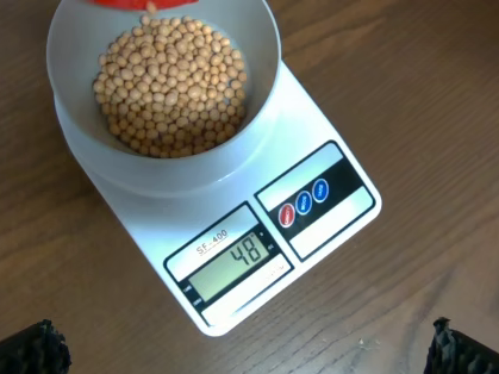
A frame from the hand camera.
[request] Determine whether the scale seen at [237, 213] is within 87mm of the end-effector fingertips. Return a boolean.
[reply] false
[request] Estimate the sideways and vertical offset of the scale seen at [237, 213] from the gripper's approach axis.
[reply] 7mm left, then 38mm down
